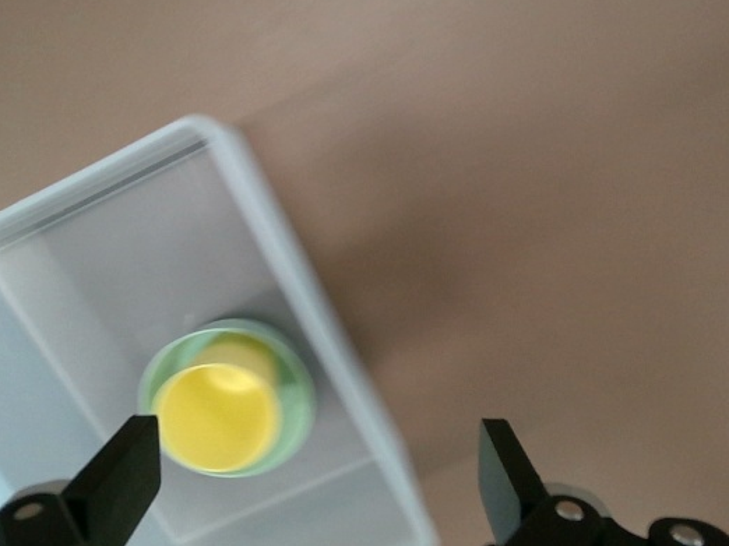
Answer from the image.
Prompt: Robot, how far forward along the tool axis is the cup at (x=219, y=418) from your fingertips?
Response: 6.5 in or so.

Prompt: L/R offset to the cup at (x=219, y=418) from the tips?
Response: About 3.0 in to the left, I think.

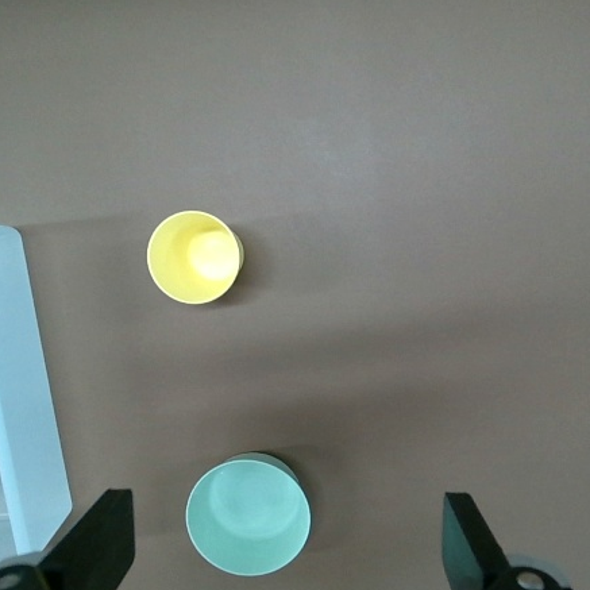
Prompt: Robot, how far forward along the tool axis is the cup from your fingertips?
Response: 13.8 in or so.

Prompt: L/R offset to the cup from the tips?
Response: About 4.6 in to the left, I think.

